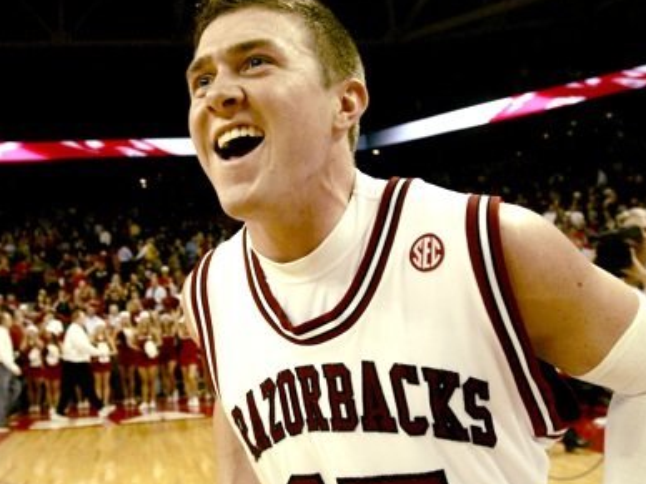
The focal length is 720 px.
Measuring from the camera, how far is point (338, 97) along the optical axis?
126 cm

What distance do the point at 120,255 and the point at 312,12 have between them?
669 inches

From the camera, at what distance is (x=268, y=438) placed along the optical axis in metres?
1.25

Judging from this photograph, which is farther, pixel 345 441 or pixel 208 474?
pixel 208 474

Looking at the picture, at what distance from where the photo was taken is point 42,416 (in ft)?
35.9

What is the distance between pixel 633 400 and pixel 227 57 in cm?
81

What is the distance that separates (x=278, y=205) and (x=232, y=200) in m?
0.07

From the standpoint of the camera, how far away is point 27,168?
2015cm

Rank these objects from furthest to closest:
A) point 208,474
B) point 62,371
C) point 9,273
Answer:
point 9,273
point 62,371
point 208,474

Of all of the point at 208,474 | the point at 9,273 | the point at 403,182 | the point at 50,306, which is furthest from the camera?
the point at 9,273

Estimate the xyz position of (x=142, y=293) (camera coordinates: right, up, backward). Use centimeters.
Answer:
(-382, -109, -1490)

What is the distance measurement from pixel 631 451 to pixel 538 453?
149 millimetres

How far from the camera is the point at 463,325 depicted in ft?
3.50

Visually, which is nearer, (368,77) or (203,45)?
(203,45)

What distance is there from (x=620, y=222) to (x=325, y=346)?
112 inches

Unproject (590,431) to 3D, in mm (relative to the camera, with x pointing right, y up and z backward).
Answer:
(2825, -2013, -7641)

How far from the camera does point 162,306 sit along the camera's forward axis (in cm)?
1334

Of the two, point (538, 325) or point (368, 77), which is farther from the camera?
point (368, 77)

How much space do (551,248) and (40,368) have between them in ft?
36.9

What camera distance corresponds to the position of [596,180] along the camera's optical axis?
54.0ft

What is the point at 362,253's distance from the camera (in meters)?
1.19

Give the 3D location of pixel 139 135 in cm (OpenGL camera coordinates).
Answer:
(-456, 263, -1766)

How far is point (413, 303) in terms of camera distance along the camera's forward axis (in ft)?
3.64
